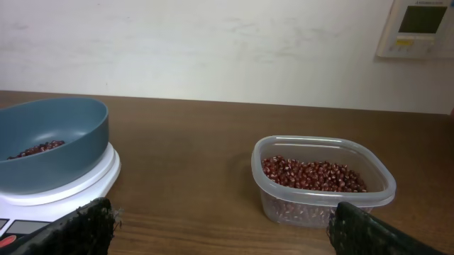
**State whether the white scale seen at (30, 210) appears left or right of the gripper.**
left

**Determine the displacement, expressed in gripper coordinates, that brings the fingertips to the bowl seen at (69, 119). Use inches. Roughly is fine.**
10 inches to the left; 3 inches down; 10 inches forward

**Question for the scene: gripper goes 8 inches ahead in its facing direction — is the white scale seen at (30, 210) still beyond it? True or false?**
false

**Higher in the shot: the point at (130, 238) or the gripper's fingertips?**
the gripper's fingertips

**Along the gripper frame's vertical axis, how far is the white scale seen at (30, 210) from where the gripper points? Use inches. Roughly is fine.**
5 inches down

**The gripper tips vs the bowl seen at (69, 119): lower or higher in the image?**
lower

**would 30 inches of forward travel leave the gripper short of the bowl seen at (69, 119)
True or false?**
false

